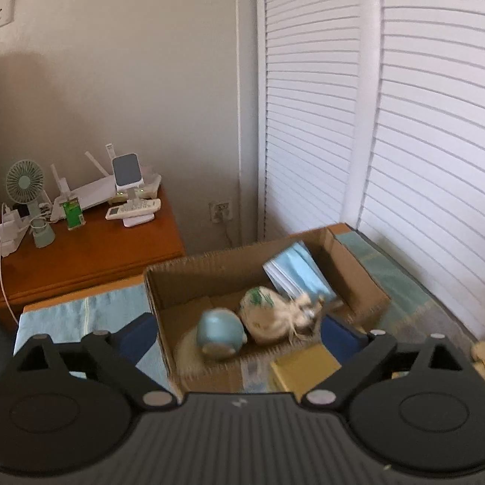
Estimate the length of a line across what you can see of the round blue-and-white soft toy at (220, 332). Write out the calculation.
True size ≈ 4.5 cm
Opposite edges: (196, 338), (244, 328)
Size in the image = √((244 - 196)² + (338 - 328)²) = 49 px
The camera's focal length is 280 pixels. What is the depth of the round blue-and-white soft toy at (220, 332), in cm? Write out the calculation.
Depth = focal length × true size / size in the image = 280 × 4.5 / 49 = 25.7 cm
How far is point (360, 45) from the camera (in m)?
0.318
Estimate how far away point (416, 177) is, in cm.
32.5
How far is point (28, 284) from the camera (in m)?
0.442
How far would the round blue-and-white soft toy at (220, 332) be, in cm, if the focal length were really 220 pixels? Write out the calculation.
Depth = focal length × true size / size in the image = 220 × 4.5 / 49 = 20.2 cm
